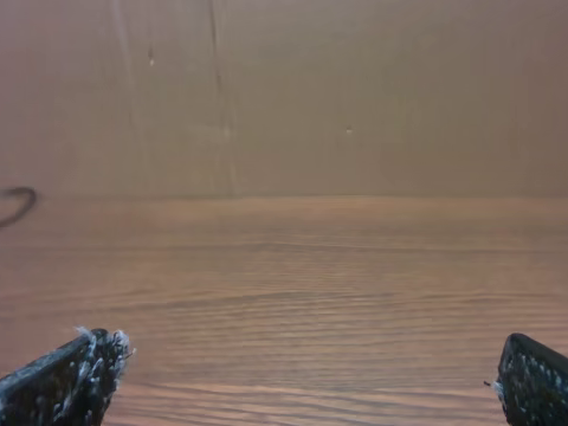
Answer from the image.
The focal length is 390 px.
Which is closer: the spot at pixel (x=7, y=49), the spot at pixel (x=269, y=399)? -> the spot at pixel (x=269, y=399)
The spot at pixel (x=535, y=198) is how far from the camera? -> 57.3 cm
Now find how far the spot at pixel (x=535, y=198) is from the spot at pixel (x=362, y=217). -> 28.3 cm
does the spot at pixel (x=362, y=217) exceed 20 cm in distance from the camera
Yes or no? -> yes
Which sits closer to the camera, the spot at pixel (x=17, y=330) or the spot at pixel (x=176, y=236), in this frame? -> the spot at pixel (x=17, y=330)
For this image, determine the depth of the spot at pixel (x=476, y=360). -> 30.9 cm
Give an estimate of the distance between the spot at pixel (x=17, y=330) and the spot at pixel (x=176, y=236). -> 20.7 cm
